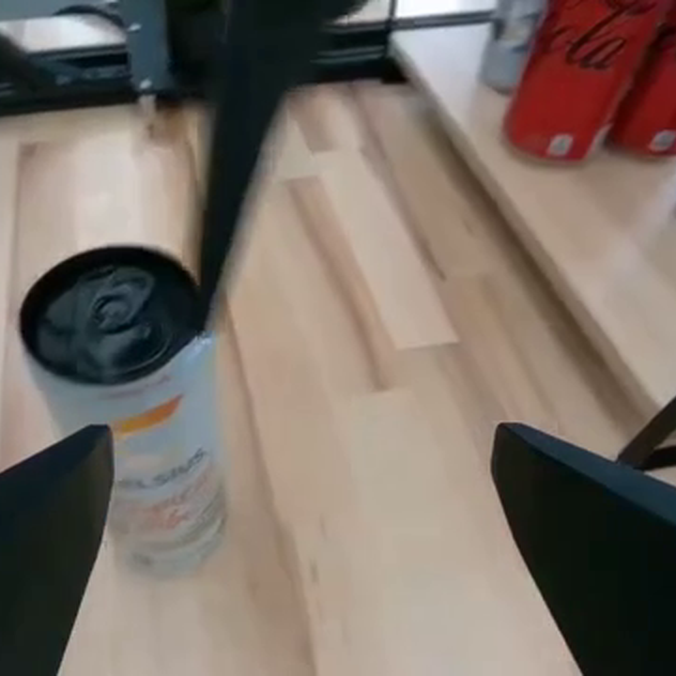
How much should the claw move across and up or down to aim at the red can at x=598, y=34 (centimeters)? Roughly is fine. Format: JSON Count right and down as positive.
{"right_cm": 18, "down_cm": -10}
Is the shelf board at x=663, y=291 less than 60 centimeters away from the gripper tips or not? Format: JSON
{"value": true}
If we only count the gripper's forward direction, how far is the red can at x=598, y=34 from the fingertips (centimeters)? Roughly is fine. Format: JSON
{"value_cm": 28}
